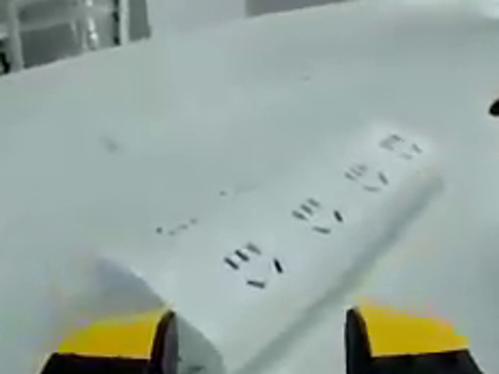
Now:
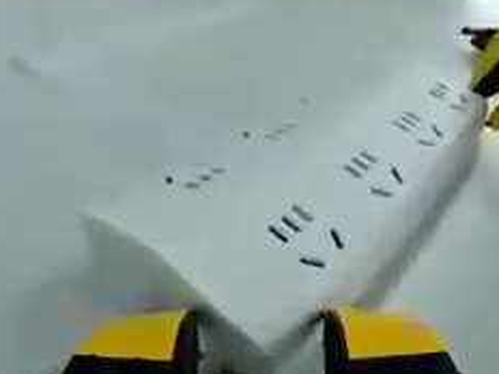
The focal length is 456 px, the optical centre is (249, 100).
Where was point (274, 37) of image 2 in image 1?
[360, 114]
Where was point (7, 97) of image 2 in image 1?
[96, 175]
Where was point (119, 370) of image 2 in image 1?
on the gripper
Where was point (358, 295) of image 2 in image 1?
out of view
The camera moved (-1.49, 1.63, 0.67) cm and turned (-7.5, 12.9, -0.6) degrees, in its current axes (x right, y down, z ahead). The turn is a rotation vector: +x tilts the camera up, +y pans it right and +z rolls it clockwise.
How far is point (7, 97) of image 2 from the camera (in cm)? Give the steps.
In image 1: (96, 175)
Lens distortion: too large to triangulate
Depth: about 29.1 cm
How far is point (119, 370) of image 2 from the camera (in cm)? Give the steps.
In image 1: it moves with the camera, so can't triangulate
Depth: about 7.7 cm
